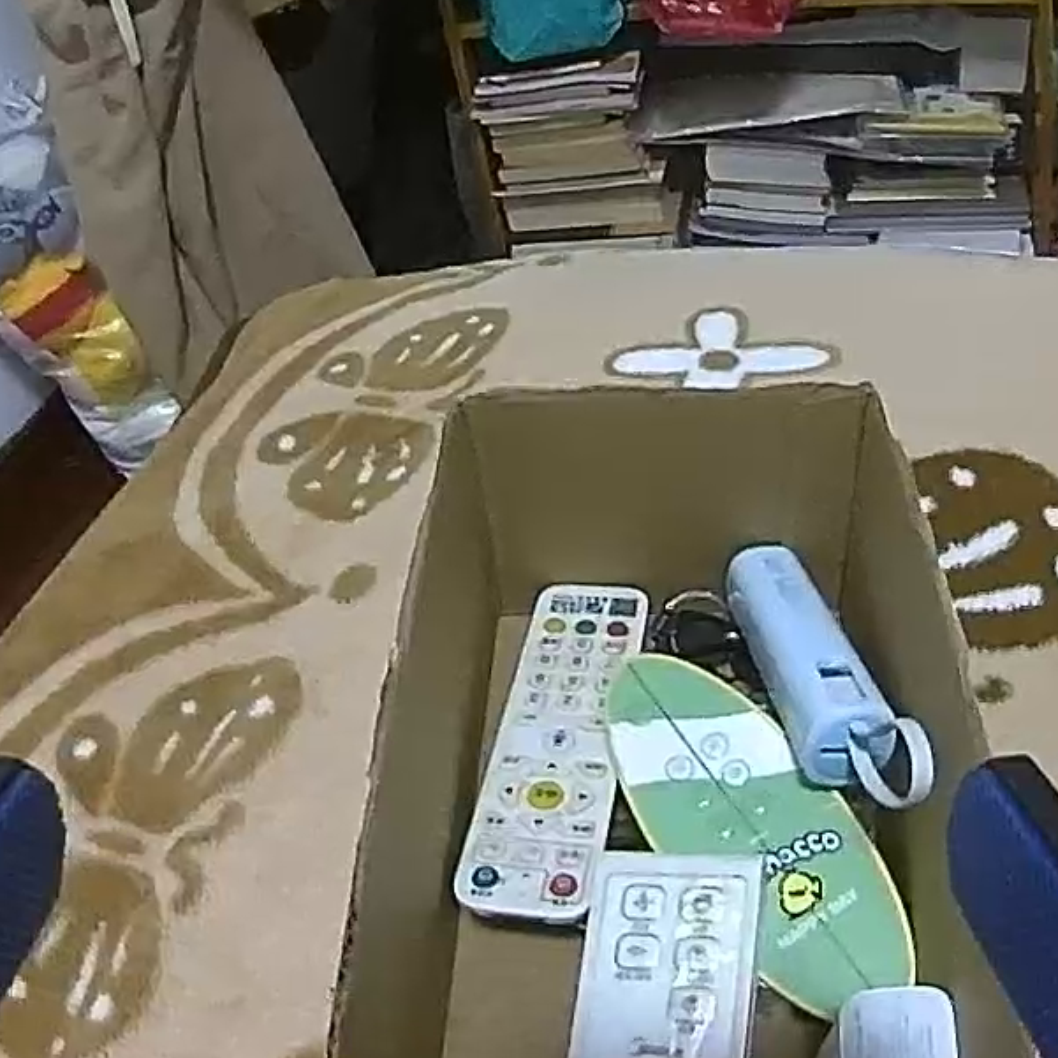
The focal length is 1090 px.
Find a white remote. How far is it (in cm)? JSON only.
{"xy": [536, 837], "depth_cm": 31.3}
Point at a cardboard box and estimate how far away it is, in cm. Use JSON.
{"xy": [643, 488], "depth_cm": 38.0}
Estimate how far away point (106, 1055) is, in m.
0.31
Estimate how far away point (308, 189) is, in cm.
123.4
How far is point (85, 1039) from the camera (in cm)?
31.6
